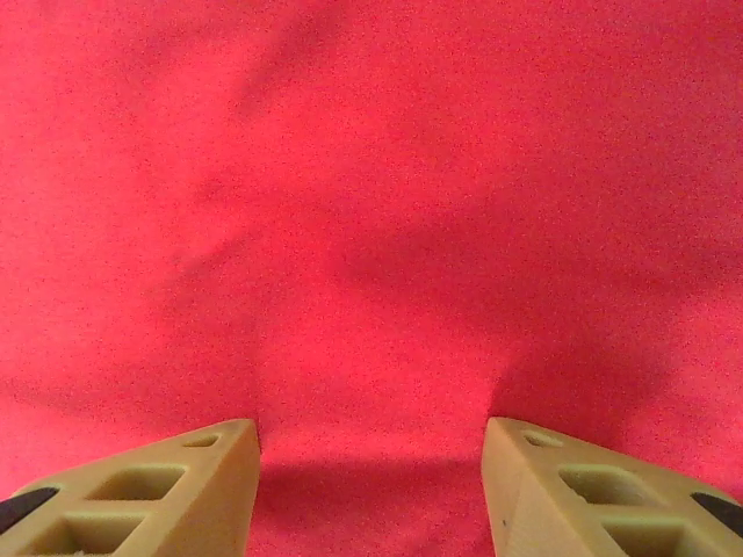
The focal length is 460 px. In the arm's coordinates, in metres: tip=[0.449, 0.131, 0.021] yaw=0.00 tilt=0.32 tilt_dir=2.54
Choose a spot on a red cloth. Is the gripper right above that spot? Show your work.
Red cloth: at (365, 226)
Where the gripper would land: (377, 428)
Offset right in the picture: about -0.002 m
Offset up in the picture: about 0.044 m
Picture right, in the arm's axes = (cos(yaw), sin(yaw)) = (cos(0.00), sin(0.00)) = (1.000, 0.000)
Picture up, in the arm's axes = (-sin(yaw), cos(yaw)) = (0.000, 1.000)
Move = offset right * picture right + offset up * picture up = -0.002 * (1.000, 0.000) + 0.044 * (0.000, 1.000) = (-0.002, 0.044) m
New position = tip + move = (0.449, 0.131) + (-0.002, 0.044) = (0.447, 0.175) m
Distance to move = sqrt((-0.002)^2 + 0.044^2) = 0.044 m
Lined up (within 0.02 m)? 0.044 >= 0.02, so no
